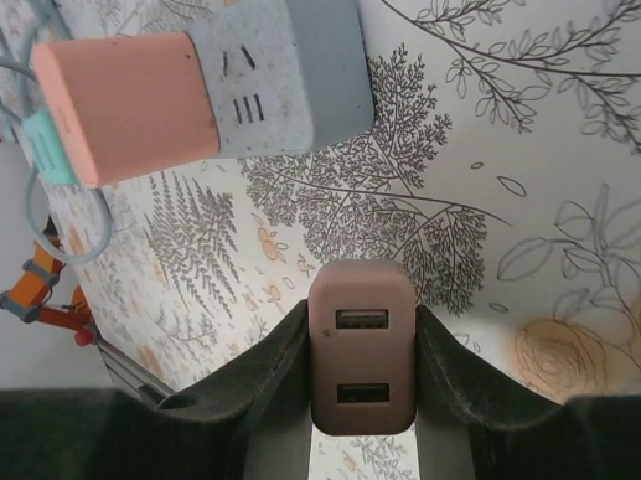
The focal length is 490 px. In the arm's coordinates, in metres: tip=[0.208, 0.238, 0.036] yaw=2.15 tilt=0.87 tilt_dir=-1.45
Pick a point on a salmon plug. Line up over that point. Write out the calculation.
Salmon plug: pixel (127, 106)
Going straight down, the gripper lands at: (419, 285)
Offset right in the image ≈ -0.069 m
Offset up in the image ≈ 0.057 m
Image right, in the arm's axes = (cos(yaw), sin(yaw)) = (cos(2.15), sin(2.15)) = (-0.547, 0.837)
Image up, in the arm's axes = (-sin(yaw), cos(yaw)) = (-0.837, -0.547)
Move = offset right × image right + offset up × image up = -0.069 × (-0.547, 0.837) + 0.057 × (-0.837, -0.547) = (-0.010, -0.089) m
Goal = tip + move = (0.208, 0.238) + (-0.010, -0.089) = (0.198, 0.149) m
Length of the move = √((-0.010)² + (-0.089)²) = 0.090 m
Lined up already (within 0.02 m)? 0.090 ≥ 0.02, so no
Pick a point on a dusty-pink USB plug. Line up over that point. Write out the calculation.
Dusty-pink USB plug: pixel (361, 364)
Going straight down, the gripper lands at: (419, 285)
Offset right in the image ≈ 0.022 m (measured parallel to the ground, though from here the point appears left of the landing spot)
Offset up in the image ≈ 0.007 m (measured parallel to the ground, though from here the point appears below the landing spot)
Image right, in the arm's axes = (cos(yaw), sin(yaw)) = (cos(2.15), sin(2.15)) = (-0.547, 0.837)
Image up, in the arm's axes = (-sin(yaw), cos(yaw)) = (-0.837, -0.547)
Move = offset right × image right + offset up × image up = 0.022 × (-0.547, 0.837) + 0.007 × (-0.837, -0.547) = (-0.018, 0.015) m
Goal = tip + move = (0.208, 0.238) + (-0.018, 0.015) = (0.190, 0.253) m
Length of the move = √((-0.018)² + 0.015²) = 0.023 m
Lined up already (within 0.02 m)? 0.023 ≥ 0.02, so no
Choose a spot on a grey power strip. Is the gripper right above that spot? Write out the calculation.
Grey power strip: pixel (296, 68)
Going straight down, the gripper lands at: (419, 285)
Offset right in the image ≈ -0.023 m
Offset up in the image ≈ 0.070 m
Image right, in the arm's axes = (cos(yaw), sin(yaw)) = (cos(2.15), sin(2.15)) = (-0.547, 0.837)
Image up, in the arm's axes = (-sin(yaw), cos(yaw)) = (-0.837, -0.547)
Move = offset right × image right + offset up × image up = -0.023 × (-0.547, 0.837) + 0.070 × (-0.837, -0.547) = (-0.046, -0.058) m
Goal = tip + move = (0.208, 0.238) + (-0.046, -0.058) = (0.162, 0.180) m
Length of the move = √((-0.046)² + (-0.058)²) = 0.074 m
Lined up (within 0.02 m)? 0.074 ≥ 0.02, so no
